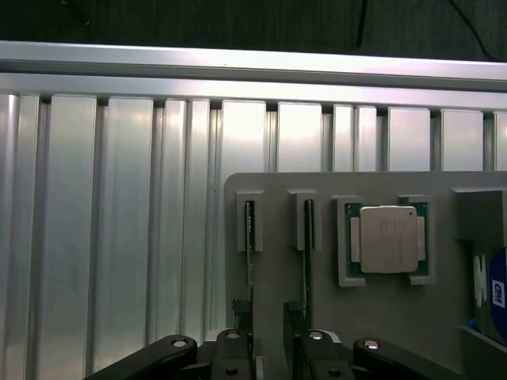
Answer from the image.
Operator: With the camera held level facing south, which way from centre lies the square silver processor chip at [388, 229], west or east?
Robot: West
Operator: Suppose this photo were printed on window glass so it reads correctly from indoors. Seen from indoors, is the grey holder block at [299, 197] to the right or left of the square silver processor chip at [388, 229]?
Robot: Left
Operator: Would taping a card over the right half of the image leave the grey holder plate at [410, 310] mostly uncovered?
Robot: No
